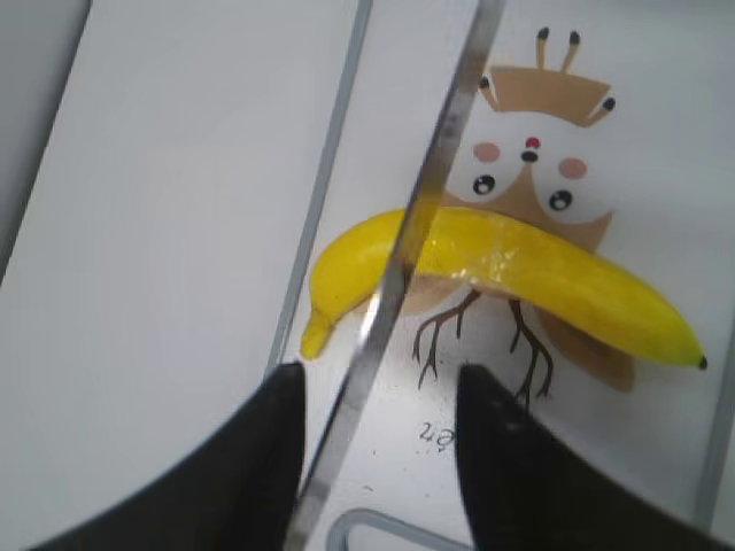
estimated depth of the spot at (x=256, y=412) (inches): 4
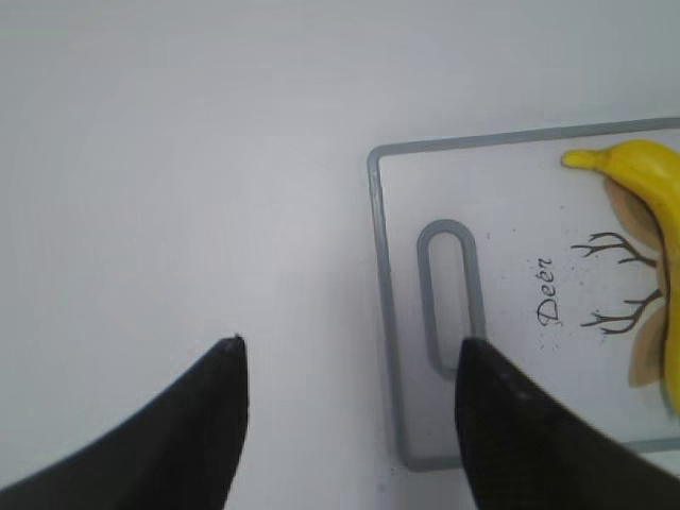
estimated depth of the spot at (x=237, y=284) (inches): 14
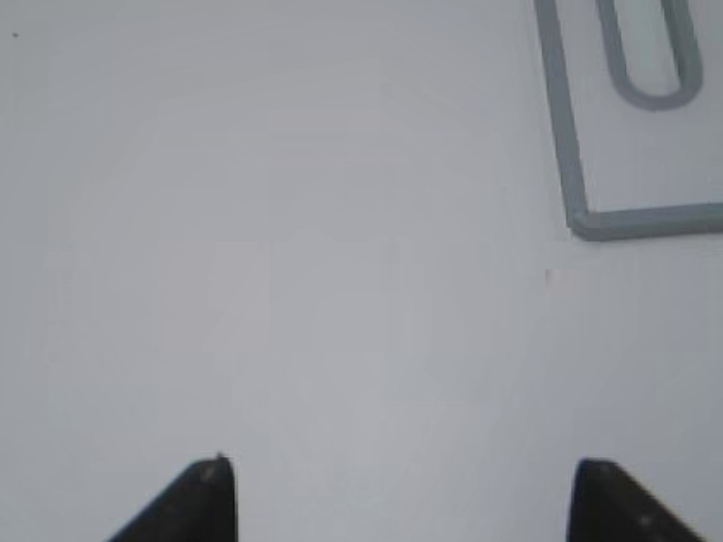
estimated depth of the spot at (x=523, y=237) (inches): 14
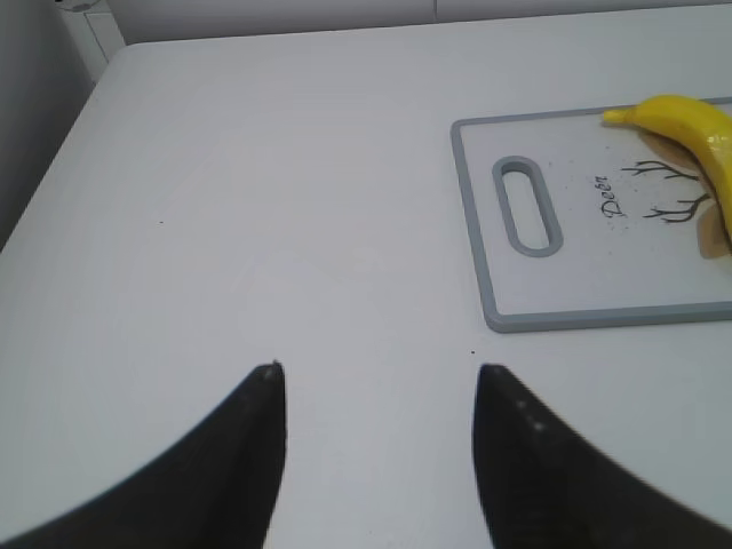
estimated depth of the spot at (x=28, y=334) (inches): 16
